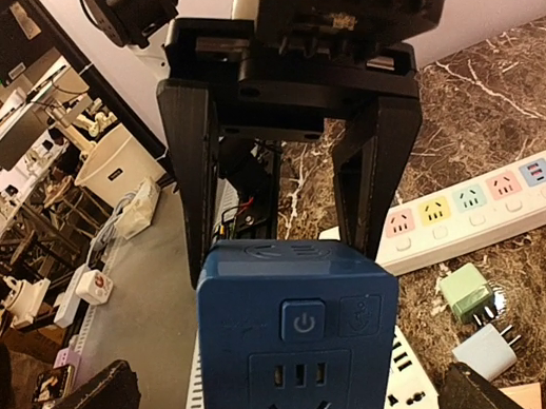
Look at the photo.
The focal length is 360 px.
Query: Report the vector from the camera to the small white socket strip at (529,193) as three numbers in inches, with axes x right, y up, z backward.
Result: [9.8, 0.4, -12.5]
